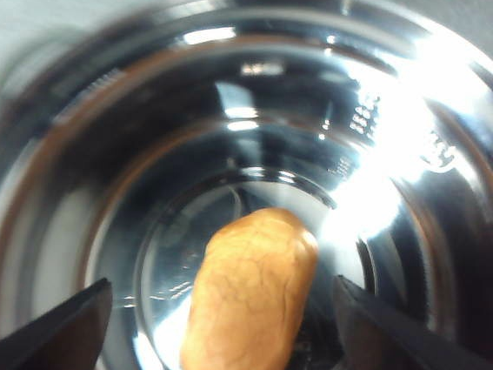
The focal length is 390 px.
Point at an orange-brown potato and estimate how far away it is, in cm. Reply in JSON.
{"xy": [249, 306], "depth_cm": 15.8}
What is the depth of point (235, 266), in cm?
16.5
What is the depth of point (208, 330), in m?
0.160
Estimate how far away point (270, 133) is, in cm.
22.5
